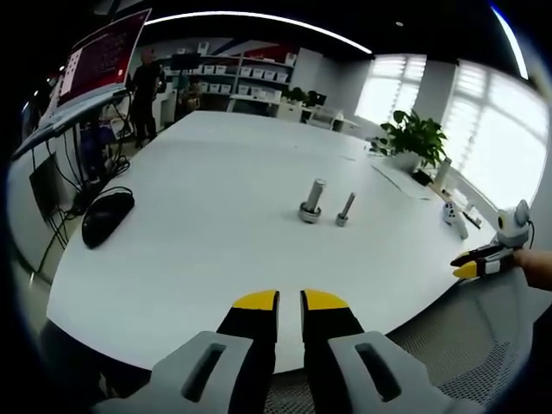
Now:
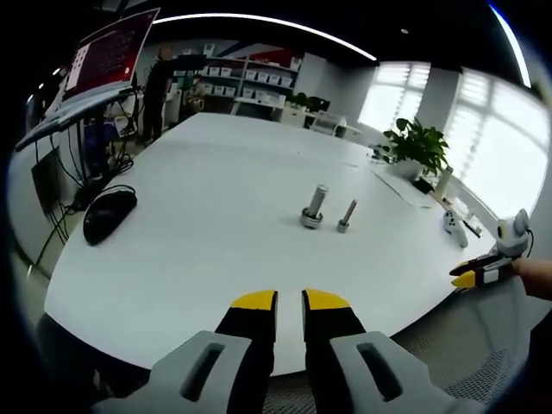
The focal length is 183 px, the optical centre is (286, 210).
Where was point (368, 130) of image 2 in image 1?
[365, 123]
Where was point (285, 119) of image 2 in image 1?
[281, 114]
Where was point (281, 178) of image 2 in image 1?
[278, 173]
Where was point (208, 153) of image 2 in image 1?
[204, 151]
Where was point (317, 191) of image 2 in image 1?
[315, 186]
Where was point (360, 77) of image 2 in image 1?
[356, 70]
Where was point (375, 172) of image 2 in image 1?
[373, 165]
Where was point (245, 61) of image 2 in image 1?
[240, 58]
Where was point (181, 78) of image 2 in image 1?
[176, 77]
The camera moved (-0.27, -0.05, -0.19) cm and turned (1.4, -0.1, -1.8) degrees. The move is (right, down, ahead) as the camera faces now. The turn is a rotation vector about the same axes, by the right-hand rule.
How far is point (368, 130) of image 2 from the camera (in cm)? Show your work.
In image 1: (365, 123)
Lens distortion: too large to triangulate
Depth ≈ 416.5 cm
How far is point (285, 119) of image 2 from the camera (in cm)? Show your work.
In image 1: (281, 114)
Lens distortion: too large to triangulate
Depth ≈ 291.2 cm
